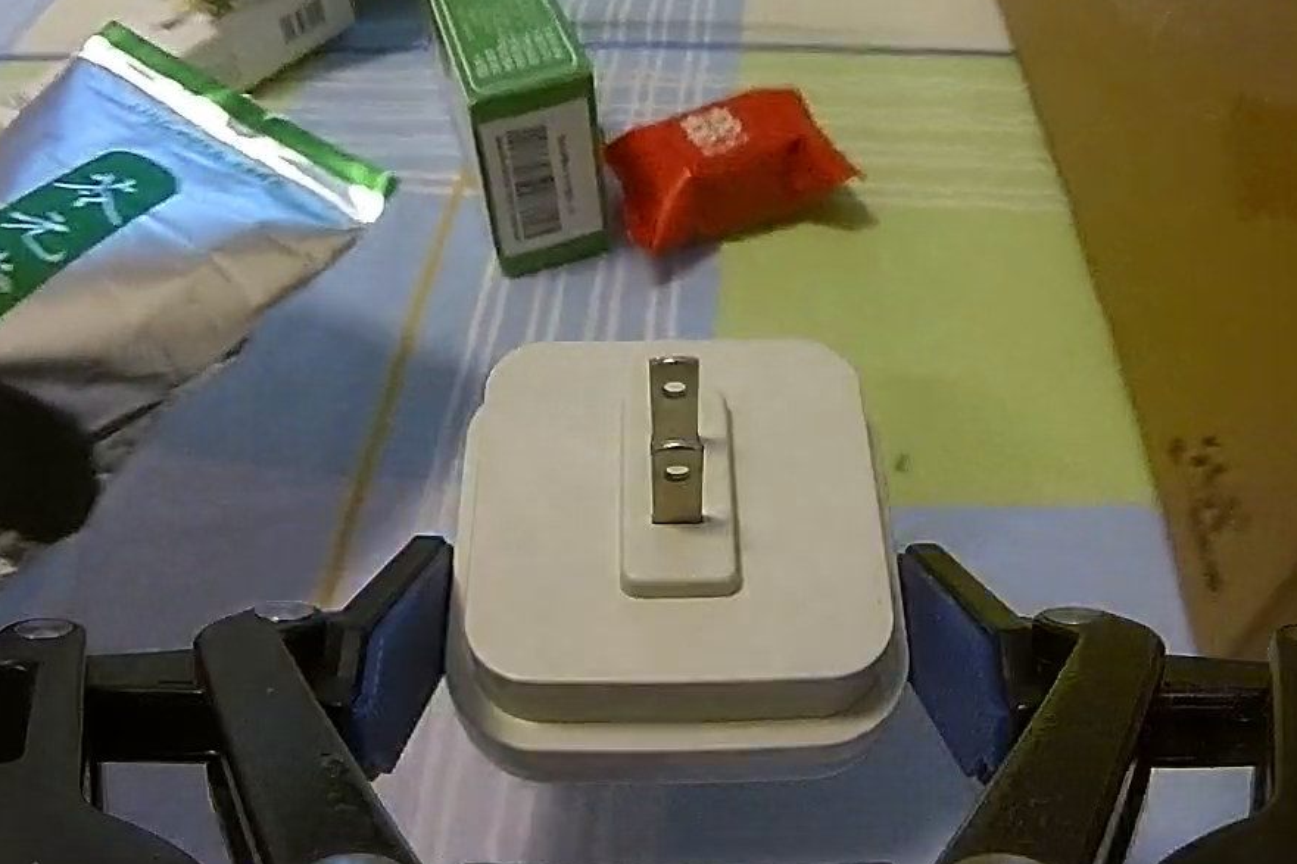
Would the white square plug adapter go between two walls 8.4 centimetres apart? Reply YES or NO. YES
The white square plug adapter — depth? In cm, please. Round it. The white square plug adapter sits about 12 centimetres away.
